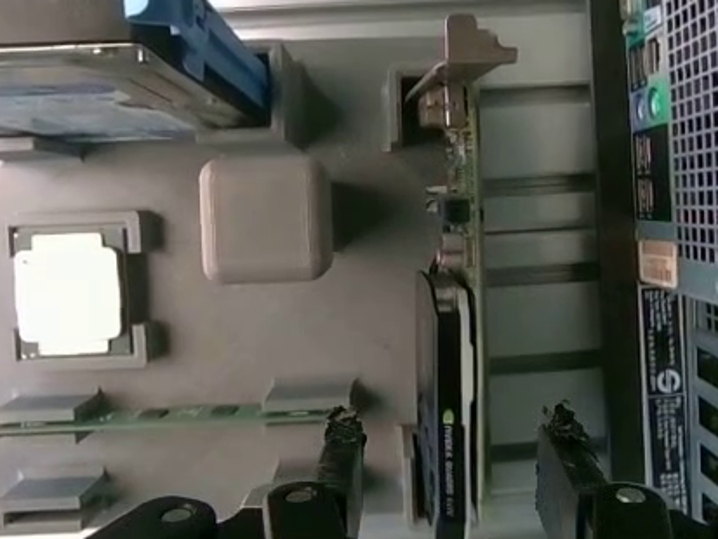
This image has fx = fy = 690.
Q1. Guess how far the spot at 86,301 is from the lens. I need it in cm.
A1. 29.1 centimeters

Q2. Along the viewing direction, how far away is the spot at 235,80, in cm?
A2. 21.8 centimeters

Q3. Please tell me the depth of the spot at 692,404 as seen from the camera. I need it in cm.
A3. 28.0 centimeters

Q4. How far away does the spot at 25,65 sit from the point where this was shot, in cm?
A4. 15.8 centimeters

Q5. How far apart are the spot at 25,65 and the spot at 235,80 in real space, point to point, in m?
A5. 0.072 meters

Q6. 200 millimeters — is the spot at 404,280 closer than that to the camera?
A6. No

